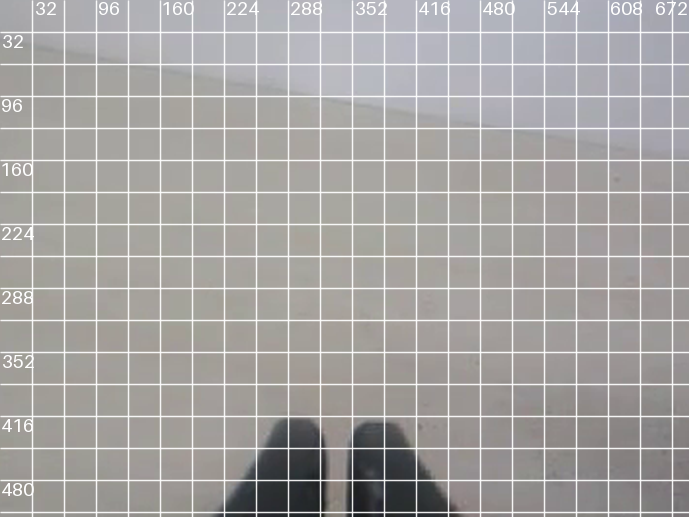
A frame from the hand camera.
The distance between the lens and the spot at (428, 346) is 18 inches.
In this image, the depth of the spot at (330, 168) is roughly 23 inches.
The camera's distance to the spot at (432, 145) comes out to 25 inches.
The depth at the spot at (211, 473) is 14 inches.
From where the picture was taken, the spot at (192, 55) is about 26 inches away.
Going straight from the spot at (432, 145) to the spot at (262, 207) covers 6 inches.
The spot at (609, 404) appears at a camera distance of 17 inches.
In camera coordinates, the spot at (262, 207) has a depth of 21 inches.
